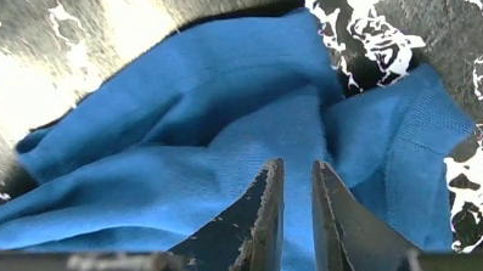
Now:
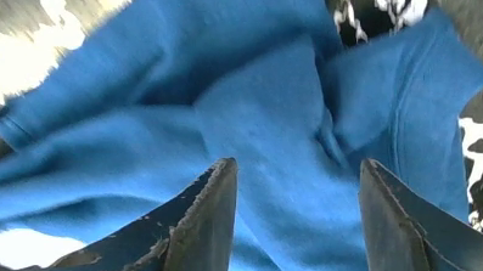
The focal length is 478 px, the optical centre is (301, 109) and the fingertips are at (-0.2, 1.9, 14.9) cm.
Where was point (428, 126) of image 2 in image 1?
[417, 167]
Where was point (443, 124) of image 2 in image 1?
[430, 165]
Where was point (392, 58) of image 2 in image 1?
[386, 108]
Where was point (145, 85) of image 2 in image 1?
[163, 126]
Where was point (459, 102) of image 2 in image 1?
[445, 146]
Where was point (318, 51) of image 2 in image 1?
[320, 100]
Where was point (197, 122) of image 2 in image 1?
[211, 161]
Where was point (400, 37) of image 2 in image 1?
[394, 89]
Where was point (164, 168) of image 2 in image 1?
[181, 203]
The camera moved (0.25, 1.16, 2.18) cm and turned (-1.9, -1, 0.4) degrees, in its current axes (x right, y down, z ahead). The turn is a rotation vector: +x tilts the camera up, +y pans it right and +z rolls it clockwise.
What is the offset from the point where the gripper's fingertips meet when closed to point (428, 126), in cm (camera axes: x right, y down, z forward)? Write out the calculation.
Match in image 1: (417, 167)
Lens distortion: small
Corrected for the turn = (417, 167) rotated by (1.9, 1, -0.4) degrees = (426, 150)
Disparity in y = 150 - 126 = 24 px
Pixels from centre = 150 - 109 = 41 px
Depth = (focal length · move down - pixels from centre · move ahead) / disparity = (478 · 1.16 - 41 · 2.18) / 24 = (554.48 - 89.38) / 24 = 465.1 / 24 = 19.4 cm
Right of the camera = (x - centre x) · depth / focal length = (428 - 301) · 19.4 / 478 = 5.2 cm
Down from the camera = (y - centre y) · depth / focal length = (126 - 109) · 19.4 / 478 = 0.7 cm
Offset = (right, down, depth) - fingertips = (5.2, 0.7, 19.4) - (-0.2, 1.9, 14.9) = (5.4, -1.2, 4.5) cm
Between the fingers? no
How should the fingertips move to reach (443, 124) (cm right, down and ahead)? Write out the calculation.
Match in image 1: (430, 165)
Lens distortion: small
Corrected for the turn = (430, 165) rotated by (1.9, 1, -0.4) degrees = (439, 148)
Disparity in y = 148 - 124 = 24 px
Pixels from centre = 148 - 109 = 39 px
Depth = (focal length · move down - pixels from centre · move ahead) / disparity = (478 · 1.16 - 39 · 2.18) / 24 = (554.48 - 85.02) / 24 = 469.46 / 24 = 19.6 cm
Right of the camera = (x - centre x) · depth / focal length = (443 - 301) · 19.6 / 478 = 5.8 cm
Down from the camera = (y - centre y) · depth / focal length = (124 - 109) · 19.6 / 478 = 0.6 cm
Offset = (right, down, depth) - fingertips = (5.8, 0.6, 19.6) - (-0.2, 1.9, 14.9) = (6.0, -1.3, 4.7) cm
Between the fingers? no
